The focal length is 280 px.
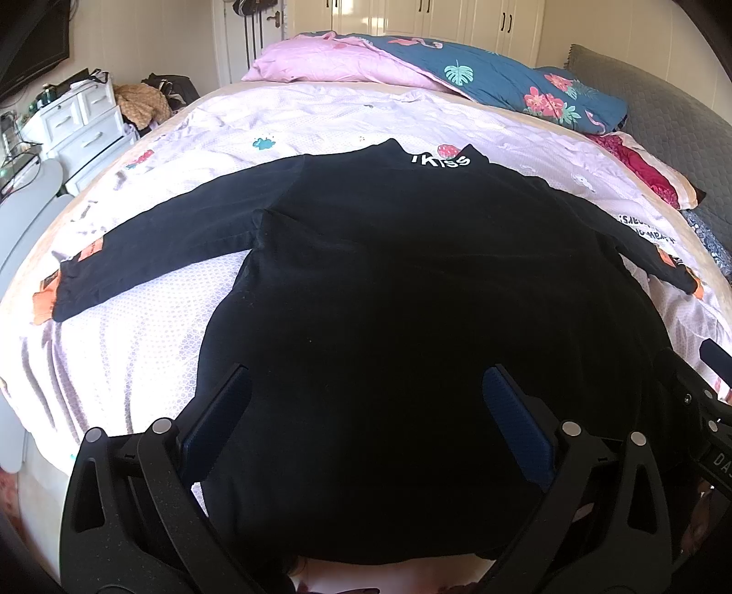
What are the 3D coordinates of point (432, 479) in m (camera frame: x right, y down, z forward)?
(0.035, 0.100, 0.121)

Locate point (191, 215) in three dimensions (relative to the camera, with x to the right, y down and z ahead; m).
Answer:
(-0.182, -0.078, 0.246)

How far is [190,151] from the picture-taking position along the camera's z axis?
0.378 metres

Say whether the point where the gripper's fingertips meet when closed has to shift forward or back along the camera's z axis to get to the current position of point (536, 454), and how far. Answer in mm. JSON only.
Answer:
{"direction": "back", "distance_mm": 69}

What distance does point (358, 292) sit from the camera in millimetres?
193

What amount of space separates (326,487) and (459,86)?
119.0 cm

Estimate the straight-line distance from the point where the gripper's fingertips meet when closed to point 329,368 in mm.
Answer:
36

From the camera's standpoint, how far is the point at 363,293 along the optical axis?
0.636ft

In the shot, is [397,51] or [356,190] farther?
[397,51]

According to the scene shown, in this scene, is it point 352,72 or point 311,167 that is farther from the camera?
point 352,72

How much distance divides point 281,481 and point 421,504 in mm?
74

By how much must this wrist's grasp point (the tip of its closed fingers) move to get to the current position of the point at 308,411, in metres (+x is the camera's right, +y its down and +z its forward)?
(-0.031, 0.032, 0.012)

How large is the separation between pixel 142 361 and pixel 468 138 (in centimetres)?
59.3

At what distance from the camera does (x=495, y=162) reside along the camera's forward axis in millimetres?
408

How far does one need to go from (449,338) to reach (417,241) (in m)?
0.095

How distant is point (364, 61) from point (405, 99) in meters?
0.514

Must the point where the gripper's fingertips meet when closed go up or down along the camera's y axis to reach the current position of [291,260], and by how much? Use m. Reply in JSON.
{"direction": "up", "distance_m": 0.058}

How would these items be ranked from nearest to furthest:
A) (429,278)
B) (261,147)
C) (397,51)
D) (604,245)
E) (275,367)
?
(275,367) < (429,278) < (604,245) < (261,147) < (397,51)

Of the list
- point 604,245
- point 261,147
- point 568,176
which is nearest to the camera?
point 604,245

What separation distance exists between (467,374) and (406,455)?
62mm

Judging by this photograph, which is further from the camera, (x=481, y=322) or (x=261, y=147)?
(x=261, y=147)

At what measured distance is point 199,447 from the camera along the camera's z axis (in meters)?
0.063

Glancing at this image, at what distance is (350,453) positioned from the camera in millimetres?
130

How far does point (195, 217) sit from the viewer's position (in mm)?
245

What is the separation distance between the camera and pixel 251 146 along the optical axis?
37.3 cm

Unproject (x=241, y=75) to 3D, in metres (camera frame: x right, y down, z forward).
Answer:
(-1.418, -2.470, 2.281)

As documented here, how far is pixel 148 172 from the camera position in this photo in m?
0.316
